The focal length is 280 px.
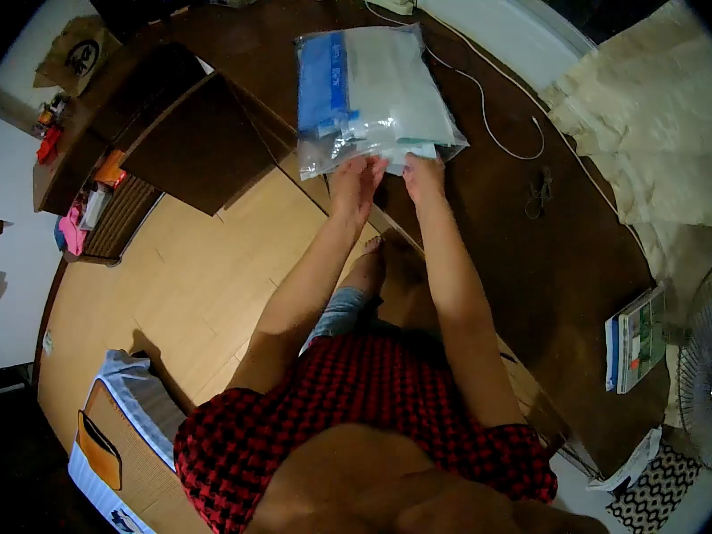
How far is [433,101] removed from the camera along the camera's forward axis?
41.3cm

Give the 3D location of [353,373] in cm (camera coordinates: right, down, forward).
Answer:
(-0.4, 13.1, 32.0)

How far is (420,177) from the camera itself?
0.409 m

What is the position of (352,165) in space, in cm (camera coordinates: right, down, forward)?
(-0.6, -15.7, 40.5)

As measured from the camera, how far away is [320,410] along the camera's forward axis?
0.807 ft

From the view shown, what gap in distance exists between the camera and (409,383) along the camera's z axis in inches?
11.72

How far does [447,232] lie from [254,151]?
2.826 ft

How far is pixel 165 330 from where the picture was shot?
3.887ft

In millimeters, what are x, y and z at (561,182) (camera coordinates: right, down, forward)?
(575, -245, 585)

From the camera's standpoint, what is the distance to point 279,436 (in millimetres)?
199

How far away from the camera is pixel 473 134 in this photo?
0.478m

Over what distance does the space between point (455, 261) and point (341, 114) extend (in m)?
0.311

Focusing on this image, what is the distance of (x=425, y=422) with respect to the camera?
23.7 cm

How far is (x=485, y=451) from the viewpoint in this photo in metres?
0.186

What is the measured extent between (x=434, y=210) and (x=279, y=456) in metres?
0.367

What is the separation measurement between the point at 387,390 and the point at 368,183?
30.2 cm
